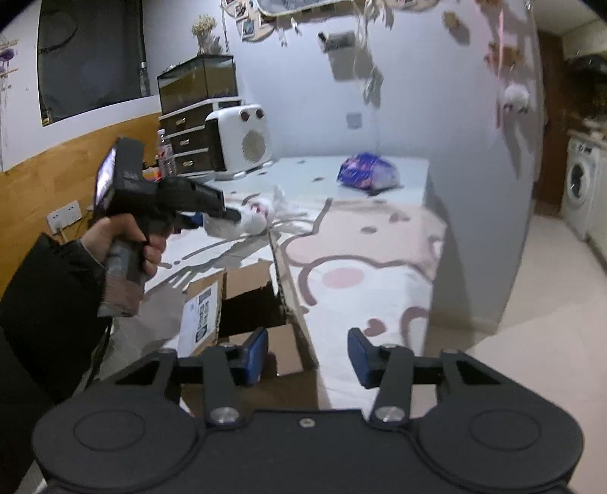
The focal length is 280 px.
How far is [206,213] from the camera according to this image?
1.075 feet

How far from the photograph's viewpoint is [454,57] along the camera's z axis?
63.4cm

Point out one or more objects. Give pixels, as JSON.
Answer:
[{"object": "box", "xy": [262, 300]}]

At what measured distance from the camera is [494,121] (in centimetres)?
68.9

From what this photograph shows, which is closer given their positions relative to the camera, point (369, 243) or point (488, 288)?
point (369, 243)

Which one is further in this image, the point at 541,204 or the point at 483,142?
the point at 541,204

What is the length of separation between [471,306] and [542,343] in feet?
1.455

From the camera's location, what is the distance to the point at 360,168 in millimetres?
581

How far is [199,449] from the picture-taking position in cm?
4.3

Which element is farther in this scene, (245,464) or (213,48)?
(213,48)

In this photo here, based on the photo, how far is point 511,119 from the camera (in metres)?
0.653

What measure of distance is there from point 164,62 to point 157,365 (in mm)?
1614

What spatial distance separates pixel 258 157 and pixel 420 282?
30.40 inches

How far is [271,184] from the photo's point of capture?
28.63 inches

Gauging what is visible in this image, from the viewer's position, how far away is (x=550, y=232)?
172.9cm

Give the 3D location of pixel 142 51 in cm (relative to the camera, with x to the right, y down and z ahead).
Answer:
(-93.8, -118.3, 102.9)

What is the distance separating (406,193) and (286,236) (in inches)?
11.41

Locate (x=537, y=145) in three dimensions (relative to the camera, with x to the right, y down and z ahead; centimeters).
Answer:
(76.3, -39.5, 65.0)
